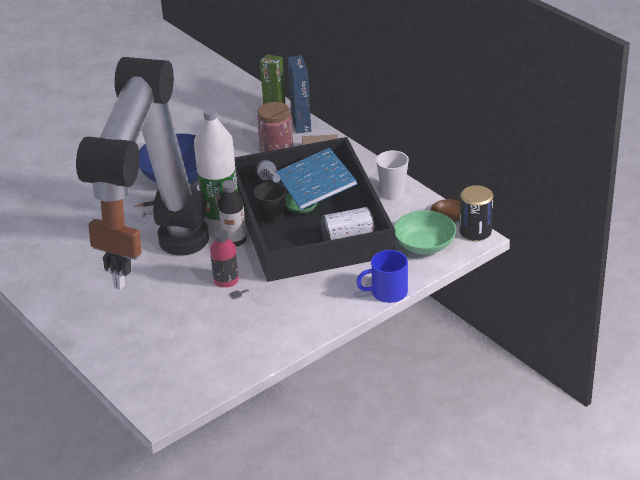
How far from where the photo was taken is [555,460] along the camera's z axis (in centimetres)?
359.7

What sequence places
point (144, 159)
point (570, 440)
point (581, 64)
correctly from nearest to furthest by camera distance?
point (581, 64) → point (144, 159) → point (570, 440)

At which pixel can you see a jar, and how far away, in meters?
(274, 126), 3.387 meters

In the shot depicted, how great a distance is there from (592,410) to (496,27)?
1.094 meters

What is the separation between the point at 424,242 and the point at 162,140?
25.85 inches

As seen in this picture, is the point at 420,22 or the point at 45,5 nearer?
the point at 420,22

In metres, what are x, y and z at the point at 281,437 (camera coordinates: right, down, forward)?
(-0.104, 0.534, 3.706)

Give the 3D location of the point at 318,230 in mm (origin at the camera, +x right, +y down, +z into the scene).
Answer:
(-4, -22, 3201)

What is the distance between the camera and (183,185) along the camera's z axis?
9.994ft

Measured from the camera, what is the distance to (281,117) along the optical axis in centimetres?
338.2

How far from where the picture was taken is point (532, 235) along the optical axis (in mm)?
3618

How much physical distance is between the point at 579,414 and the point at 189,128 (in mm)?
1304

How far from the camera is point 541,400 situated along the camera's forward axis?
3775mm

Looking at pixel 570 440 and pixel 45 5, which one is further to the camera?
pixel 45 5

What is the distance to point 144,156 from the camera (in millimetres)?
3410

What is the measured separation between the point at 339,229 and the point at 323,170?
186 millimetres

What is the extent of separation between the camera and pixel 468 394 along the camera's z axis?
12.487 feet

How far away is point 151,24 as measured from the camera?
4036 millimetres
